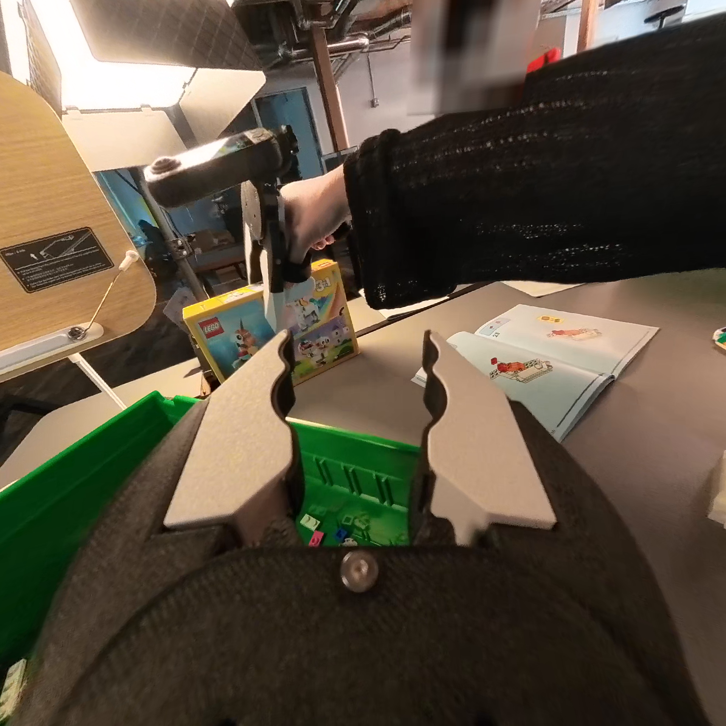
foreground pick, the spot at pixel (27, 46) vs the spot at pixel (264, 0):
The spot at pixel (27, 46)
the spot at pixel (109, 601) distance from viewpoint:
5 centimetres
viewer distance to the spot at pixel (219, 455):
7 centimetres
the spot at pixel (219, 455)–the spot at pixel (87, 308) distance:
33 centimetres
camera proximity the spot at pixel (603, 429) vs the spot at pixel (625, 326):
The spot at pixel (603, 429)
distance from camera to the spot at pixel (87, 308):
29 centimetres
